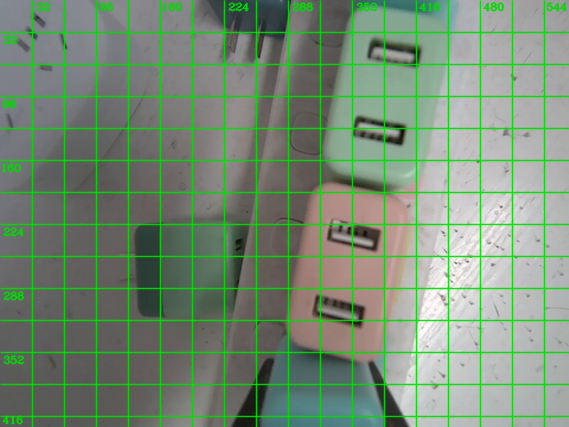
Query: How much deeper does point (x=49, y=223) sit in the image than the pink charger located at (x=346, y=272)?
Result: ~0.107 m
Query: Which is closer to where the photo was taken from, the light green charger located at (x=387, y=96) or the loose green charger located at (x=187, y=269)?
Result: the light green charger
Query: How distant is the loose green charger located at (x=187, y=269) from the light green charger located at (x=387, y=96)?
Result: ~0.106 m
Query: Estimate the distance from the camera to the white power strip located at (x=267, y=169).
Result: ~0.116 m
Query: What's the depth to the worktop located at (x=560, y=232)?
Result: ~0.118 m
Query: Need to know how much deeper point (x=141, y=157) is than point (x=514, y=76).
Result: ~0.039 m
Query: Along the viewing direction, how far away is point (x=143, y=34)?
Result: ~0.159 m
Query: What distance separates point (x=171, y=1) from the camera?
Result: ~0.155 m
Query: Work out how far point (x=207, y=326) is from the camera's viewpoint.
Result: ~0.155 m
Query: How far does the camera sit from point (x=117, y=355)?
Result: ~0.166 m
